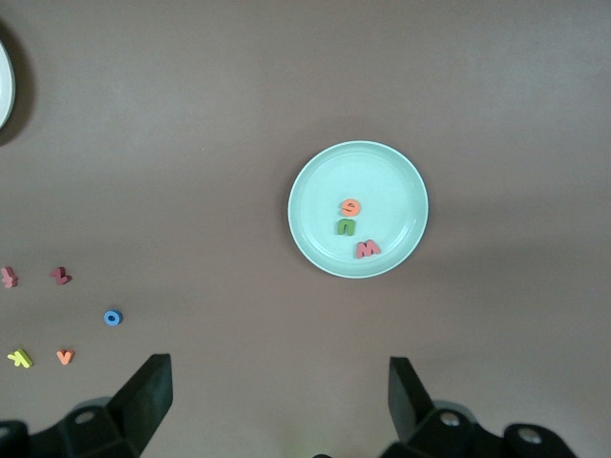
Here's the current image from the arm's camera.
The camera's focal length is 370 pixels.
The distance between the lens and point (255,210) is 55.0cm.
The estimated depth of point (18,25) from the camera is 49.8cm.
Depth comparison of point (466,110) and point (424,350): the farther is point (424,350).
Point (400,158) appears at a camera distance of 50.6cm.
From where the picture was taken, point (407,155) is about 52.7cm away.
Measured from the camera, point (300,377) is 61.3cm away.
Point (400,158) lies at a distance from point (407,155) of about 2.8cm.
